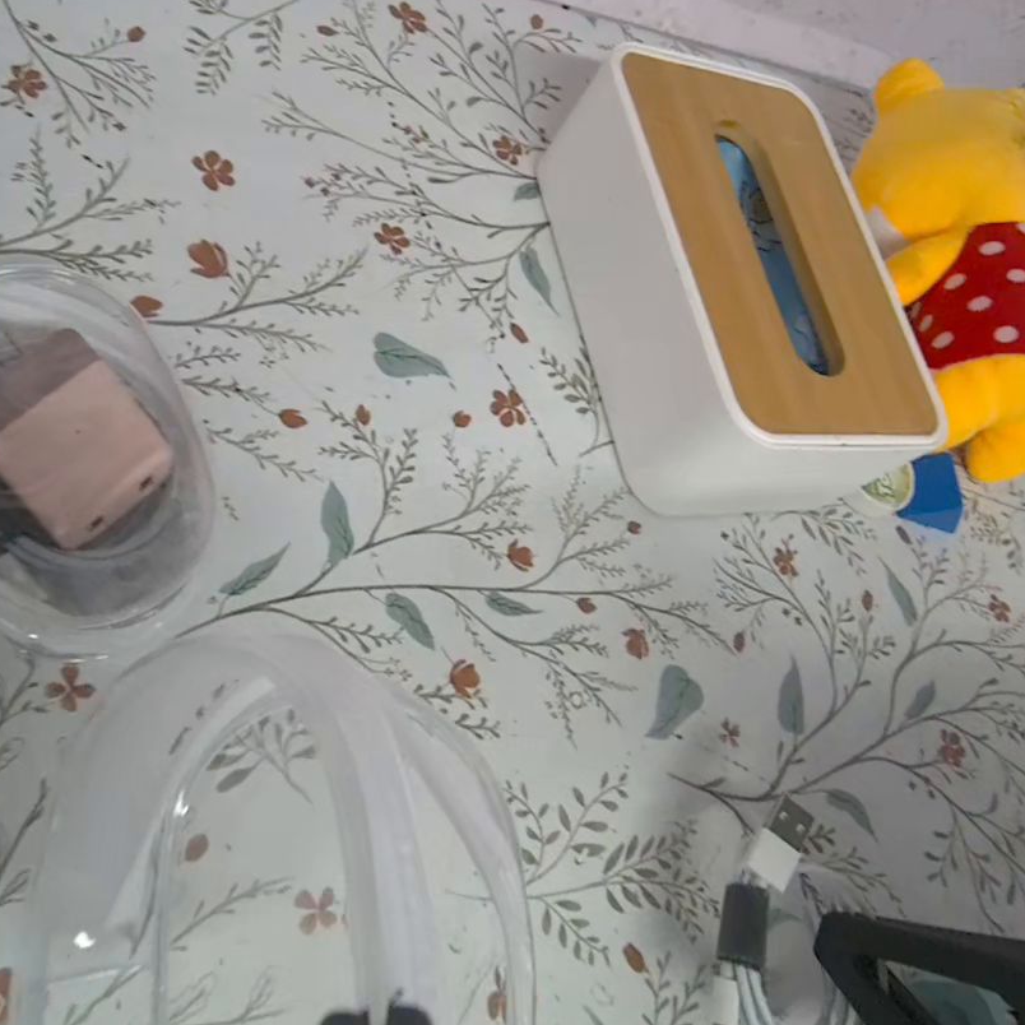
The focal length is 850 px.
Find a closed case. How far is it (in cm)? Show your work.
Pixel: (147, 583)
Opposite edges: (2, 255), (107, 655)
Size in pixels = √((107 − 2)² + (655 − 255)²) = 414 px
Real size ≈ 12.7 cm
Distance = focal length × real size / size in pixels = 850 × 12.7 / 414 = 26.1 cm
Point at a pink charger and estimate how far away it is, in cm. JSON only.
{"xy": [72, 448], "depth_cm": 24.0}
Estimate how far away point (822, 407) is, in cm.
32.8
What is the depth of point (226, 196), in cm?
31.5
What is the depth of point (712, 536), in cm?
34.8
